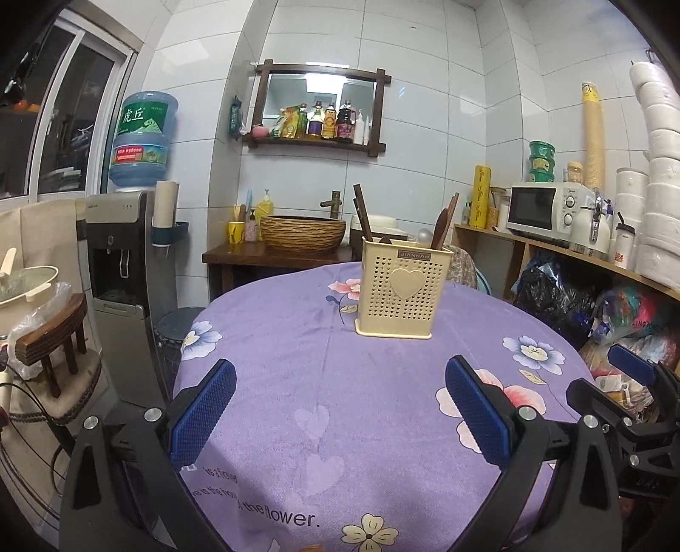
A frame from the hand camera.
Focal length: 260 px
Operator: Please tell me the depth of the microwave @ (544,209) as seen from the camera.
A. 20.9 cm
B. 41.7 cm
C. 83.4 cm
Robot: C. 83.4 cm
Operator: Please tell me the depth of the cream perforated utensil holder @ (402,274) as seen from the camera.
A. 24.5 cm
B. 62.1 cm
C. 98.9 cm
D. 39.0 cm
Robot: D. 39.0 cm
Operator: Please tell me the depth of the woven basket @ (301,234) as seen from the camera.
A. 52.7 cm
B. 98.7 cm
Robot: B. 98.7 cm
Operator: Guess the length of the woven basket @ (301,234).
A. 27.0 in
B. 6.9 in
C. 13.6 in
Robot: C. 13.6 in
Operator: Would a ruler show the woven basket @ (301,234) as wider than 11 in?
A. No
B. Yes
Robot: A. No
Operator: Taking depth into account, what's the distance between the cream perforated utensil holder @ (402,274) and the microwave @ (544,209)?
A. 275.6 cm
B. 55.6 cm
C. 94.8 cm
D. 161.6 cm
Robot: C. 94.8 cm
